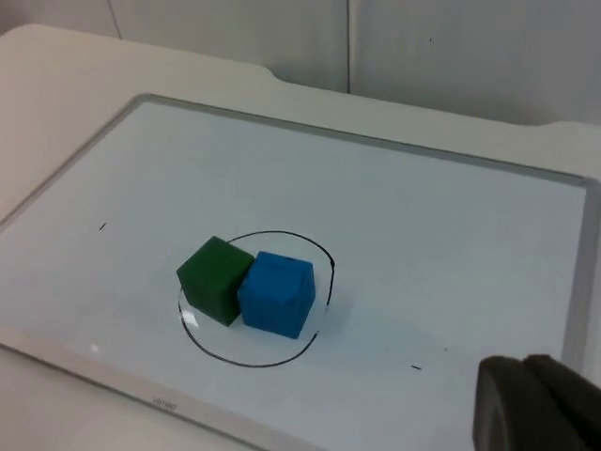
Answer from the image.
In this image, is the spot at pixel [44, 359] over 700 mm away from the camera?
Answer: No
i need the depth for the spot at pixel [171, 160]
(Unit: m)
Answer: Roughly 0.68 m
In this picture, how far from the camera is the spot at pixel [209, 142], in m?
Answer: Roughly 0.70 m
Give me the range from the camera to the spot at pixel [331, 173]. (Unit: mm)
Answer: Roughly 639 mm
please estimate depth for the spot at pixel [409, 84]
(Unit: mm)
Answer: Roughly 762 mm
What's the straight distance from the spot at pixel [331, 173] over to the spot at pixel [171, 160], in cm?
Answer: Roughly 19 cm
